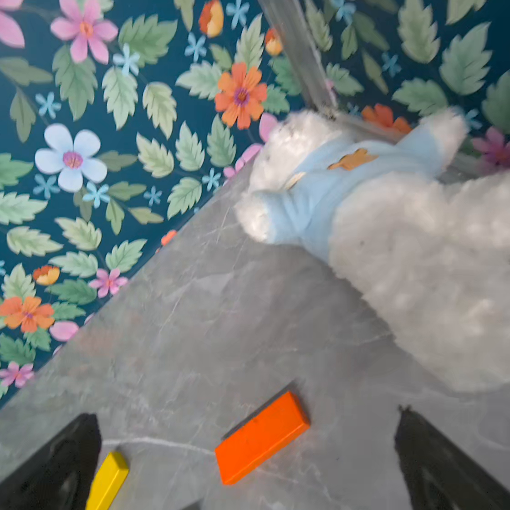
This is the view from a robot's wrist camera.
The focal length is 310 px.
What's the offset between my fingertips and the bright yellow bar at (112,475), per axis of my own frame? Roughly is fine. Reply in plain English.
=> To land the fingertips on the bright yellow bar at (112,475), translate the gripper 14 centimetres to the left, 26 centimetres down and 14 centimetres forward.
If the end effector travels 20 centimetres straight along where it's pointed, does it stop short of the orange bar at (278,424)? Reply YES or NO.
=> NO
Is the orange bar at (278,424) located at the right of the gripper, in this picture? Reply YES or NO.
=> YES
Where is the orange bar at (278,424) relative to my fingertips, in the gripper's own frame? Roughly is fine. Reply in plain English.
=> In the end effector's own frame, reaching the orange bar at (278,424) takes a move of 3 centimetres to the right, 15 centimetres down and 11 centimetres forward.
